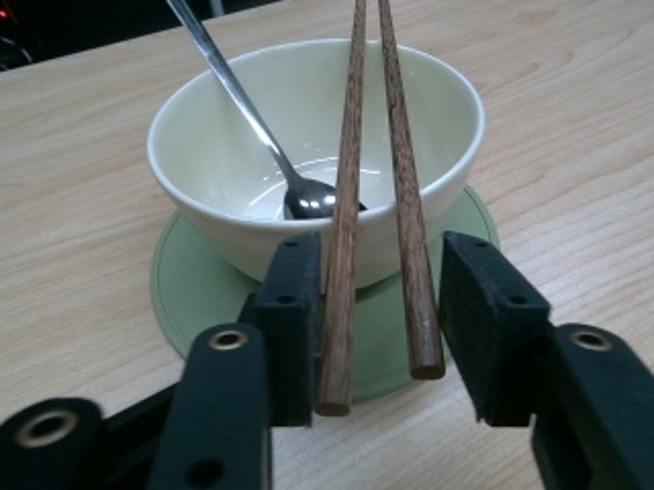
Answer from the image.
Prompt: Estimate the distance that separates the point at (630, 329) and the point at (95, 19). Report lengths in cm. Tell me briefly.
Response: Close to 176.5 centimeters.

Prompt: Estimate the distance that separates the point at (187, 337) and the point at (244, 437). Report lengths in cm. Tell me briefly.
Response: Close to 13.8 centimeters.

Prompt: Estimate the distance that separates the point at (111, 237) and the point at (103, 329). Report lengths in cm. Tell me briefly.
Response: Close to 5.7 centimeters.

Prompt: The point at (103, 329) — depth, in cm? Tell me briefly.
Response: Depth: 19.1 centimeters.

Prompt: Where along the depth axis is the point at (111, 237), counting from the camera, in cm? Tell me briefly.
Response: The camera is 22.9 centimeters from the point at (111, 237).

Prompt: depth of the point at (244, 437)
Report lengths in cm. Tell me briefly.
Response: Roughly 5.1 centimeters from the viewpoint.

